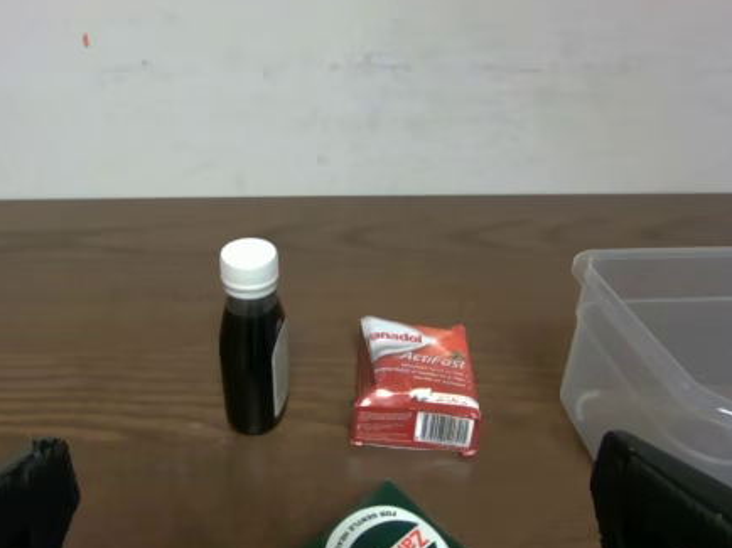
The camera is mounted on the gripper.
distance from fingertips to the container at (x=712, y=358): 13 inches
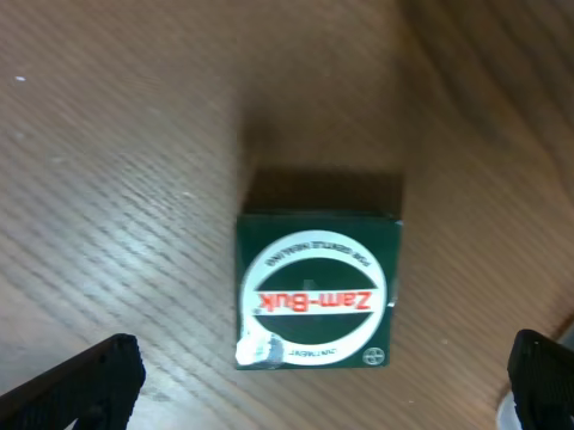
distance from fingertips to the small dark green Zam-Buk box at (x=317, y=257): 2 inches
